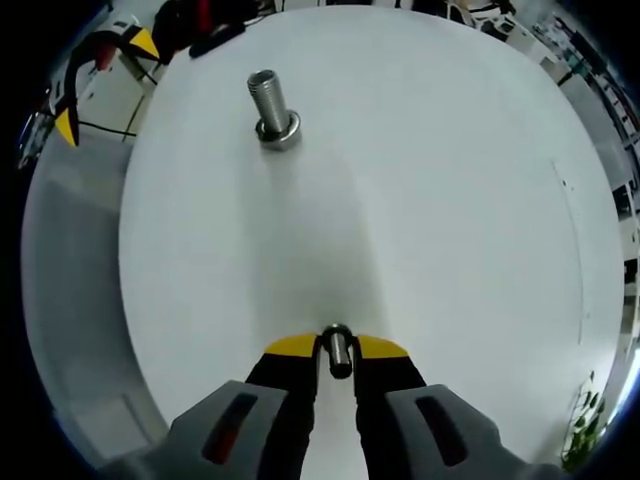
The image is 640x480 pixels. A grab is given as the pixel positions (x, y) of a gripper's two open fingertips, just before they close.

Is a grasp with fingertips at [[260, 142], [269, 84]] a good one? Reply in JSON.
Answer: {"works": true}

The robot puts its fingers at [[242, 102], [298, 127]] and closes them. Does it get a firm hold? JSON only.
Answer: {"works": true}

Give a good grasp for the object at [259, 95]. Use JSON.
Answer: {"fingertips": [[247, 119], [299, 104]]}

